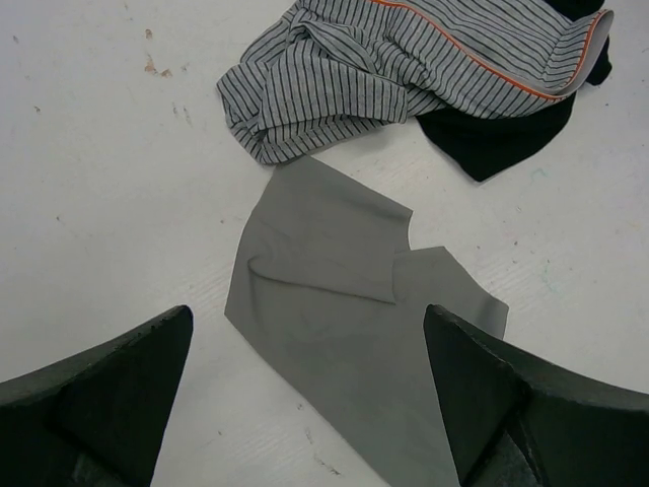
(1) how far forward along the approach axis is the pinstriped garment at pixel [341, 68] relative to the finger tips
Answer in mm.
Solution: 212mm
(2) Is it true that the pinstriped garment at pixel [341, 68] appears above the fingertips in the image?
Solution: yes
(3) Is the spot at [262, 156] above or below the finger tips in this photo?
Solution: above
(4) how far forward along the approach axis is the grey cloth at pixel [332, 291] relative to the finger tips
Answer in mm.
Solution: 100mm
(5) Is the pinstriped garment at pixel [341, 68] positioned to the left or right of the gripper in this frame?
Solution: right
